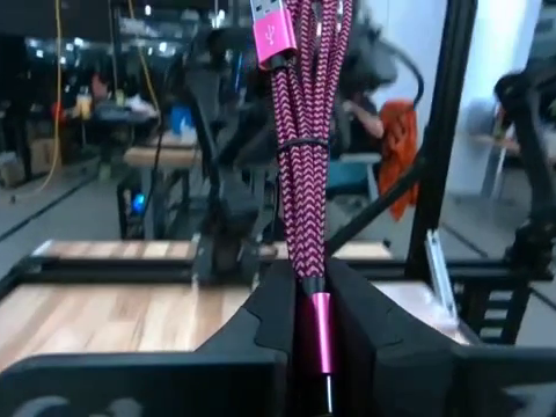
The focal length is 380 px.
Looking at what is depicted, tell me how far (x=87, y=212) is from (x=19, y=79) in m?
1.89

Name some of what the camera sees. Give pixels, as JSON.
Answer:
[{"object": "cable", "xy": [302, 163]}]

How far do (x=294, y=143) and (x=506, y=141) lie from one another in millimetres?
4135

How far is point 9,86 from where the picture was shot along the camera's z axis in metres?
3.96

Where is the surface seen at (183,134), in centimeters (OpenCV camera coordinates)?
(-60.9, -47.3, 240.3)

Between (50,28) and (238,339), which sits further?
(50,28)

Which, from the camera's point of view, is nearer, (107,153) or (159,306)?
(159,306)

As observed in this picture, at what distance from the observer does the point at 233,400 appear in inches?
1.42

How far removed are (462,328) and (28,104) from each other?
461.8cm

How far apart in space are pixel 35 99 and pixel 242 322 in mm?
4755

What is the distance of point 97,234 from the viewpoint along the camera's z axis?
290.8cm

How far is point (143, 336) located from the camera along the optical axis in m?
0.53

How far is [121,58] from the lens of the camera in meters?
4.11

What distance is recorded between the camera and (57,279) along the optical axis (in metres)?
0.65

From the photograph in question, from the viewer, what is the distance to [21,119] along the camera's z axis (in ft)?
13.02

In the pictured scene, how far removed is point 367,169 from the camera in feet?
8.27

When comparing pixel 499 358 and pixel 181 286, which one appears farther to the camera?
pixel 181 286

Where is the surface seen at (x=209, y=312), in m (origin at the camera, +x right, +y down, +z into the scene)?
(-0.112, 0.167, 0.601)
